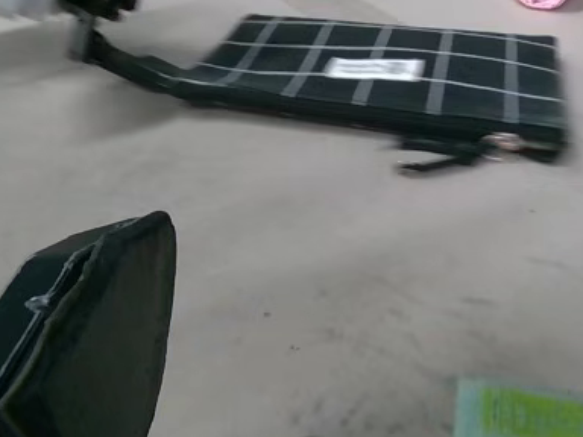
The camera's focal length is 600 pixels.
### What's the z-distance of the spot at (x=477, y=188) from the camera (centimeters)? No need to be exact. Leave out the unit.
27

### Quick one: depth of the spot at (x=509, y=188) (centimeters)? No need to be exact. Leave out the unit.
27

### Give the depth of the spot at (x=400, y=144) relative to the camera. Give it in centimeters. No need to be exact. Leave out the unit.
30

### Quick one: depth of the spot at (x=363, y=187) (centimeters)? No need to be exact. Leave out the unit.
28

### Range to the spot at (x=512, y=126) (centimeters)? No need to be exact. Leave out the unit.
29

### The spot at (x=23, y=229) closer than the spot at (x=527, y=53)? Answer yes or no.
yes

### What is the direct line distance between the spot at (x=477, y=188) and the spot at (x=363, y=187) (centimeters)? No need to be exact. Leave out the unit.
5

